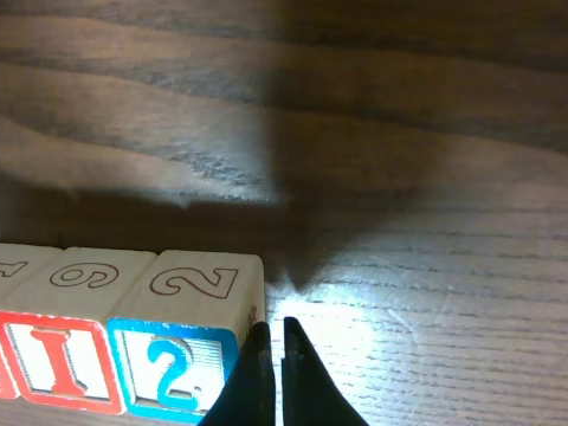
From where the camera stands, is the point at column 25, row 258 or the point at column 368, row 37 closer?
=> the point at column 368, row 37
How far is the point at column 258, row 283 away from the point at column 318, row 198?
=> approximately 2.8 centimeters
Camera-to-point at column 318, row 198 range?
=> approximately 9.5 centimeters
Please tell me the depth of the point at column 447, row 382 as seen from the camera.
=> approximately 11.2 centimeters
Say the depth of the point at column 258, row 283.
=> approximately 10.1 centimeters
